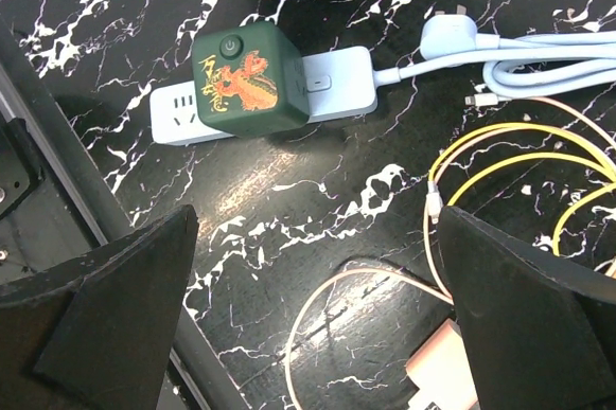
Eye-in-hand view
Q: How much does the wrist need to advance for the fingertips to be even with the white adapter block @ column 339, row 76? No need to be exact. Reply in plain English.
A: The remaining forward travel before the fingers are even with the white adapter block @ column 339, row 76 is 0.15 m.
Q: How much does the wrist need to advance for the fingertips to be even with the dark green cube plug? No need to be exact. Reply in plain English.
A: The remaining forward travel before the fingers are even with the dark green cube plug is 0.11 m.
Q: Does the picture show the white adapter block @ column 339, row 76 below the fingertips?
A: No.
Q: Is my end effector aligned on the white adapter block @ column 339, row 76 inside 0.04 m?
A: no
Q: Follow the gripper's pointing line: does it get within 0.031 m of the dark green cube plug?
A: no
